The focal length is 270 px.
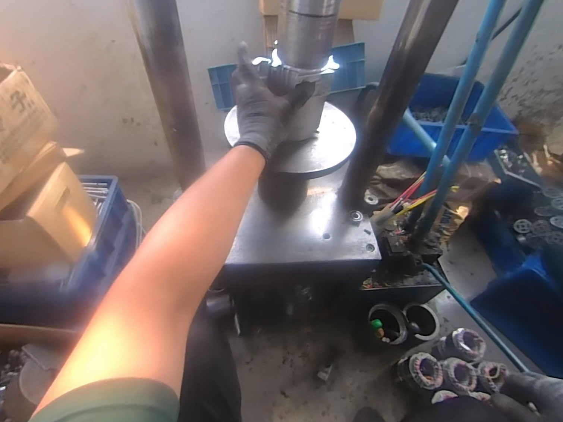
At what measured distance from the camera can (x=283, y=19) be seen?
39.7 cm

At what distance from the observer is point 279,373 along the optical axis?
0.815 meters

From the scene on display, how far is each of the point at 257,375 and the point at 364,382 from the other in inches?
12.54

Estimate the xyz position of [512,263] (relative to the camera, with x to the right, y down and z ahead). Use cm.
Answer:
(88.8, 20.0, 105.4)

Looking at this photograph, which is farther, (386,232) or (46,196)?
(386,232)

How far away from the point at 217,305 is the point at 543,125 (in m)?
1.616

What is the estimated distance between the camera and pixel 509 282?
88.9 cm

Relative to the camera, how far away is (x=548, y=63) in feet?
3.360

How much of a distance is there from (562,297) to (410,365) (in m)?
0.487

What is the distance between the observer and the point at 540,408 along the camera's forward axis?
32.3 cm

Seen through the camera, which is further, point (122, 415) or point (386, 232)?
point (386, 232)

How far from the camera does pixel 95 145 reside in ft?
3.636

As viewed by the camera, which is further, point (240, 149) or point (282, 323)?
point (282, 323)

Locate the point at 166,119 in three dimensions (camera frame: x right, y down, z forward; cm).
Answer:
(-20.1, -15.9, 47.6)

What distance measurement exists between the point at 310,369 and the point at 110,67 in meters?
1.190

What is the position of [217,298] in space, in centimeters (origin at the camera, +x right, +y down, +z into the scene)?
(-19.8, 27.4, 85.3)

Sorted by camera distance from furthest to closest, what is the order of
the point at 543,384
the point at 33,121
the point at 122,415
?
the point at 33,121, the point at 543,384, the point at 122,415

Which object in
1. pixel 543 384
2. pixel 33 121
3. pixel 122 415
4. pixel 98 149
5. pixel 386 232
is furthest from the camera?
pixel 98 149

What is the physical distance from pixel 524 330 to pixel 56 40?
5.837ft

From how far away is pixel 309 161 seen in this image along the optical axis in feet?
1.630

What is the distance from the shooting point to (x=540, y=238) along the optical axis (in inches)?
37.26

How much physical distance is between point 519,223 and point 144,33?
4.163 ft

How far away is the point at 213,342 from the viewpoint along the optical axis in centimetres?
45.4
